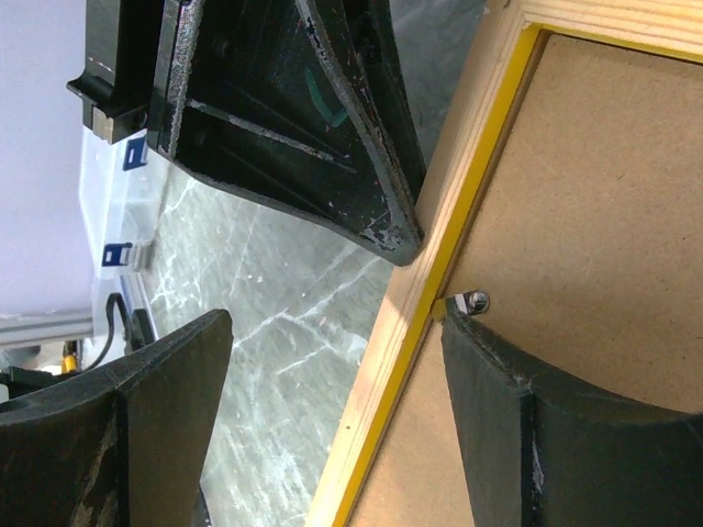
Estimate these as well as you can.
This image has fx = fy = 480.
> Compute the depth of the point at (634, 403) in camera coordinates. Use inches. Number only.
3.0
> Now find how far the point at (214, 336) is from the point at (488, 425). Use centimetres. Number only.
7.6
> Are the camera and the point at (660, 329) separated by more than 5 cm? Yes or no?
yes
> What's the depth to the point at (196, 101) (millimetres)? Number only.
132
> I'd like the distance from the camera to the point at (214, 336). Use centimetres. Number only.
13.3
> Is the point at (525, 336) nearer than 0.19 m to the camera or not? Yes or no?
yes
